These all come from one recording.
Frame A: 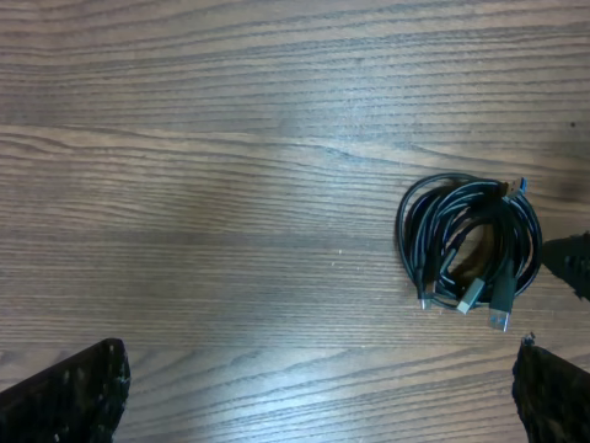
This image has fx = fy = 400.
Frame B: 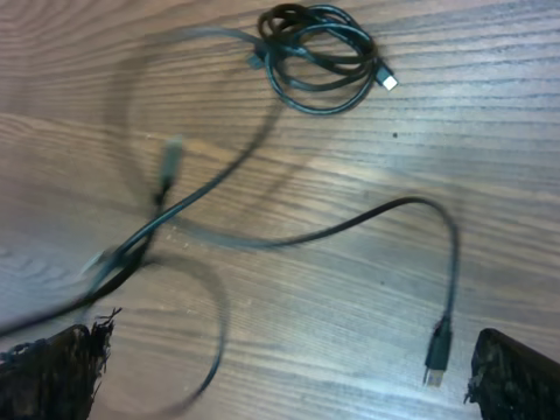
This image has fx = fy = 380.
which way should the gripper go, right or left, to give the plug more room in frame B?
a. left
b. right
a
